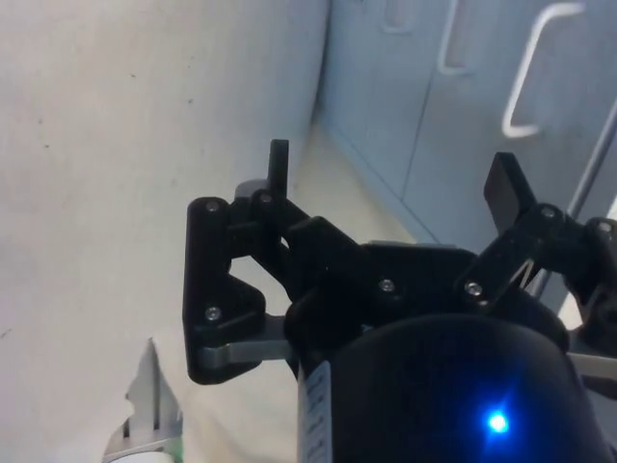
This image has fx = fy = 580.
Question: How far is the surface at <474, 38> from me, looking through this camera, in meters?
Answer: 0.356 m.

Question: How far is the surface at <162, 431> from me, looking through this camera, in meters?
Answer: 0.818 m.

Question: How far is the surface at <140, 252> from me, looking through this camera, in meters?
Answer: 0.619 m.

Question: How far is the surface at <301, 66> from me, looking through this camera, in meters?
Answer: 0.553 m.

Question: How far is the surface at <303, 64> from me, looking through this camera, in meters?
Answer: 0.552 m.

Question: How far is the surface at <327, 185> from me, looking through this camera, in meters?
Answer: 0.658 m.

Question: Give an estimate of the distance between the surface at <162, 431> and the surface at <303, 64>. (in meters)
Answer: 0.542 m.

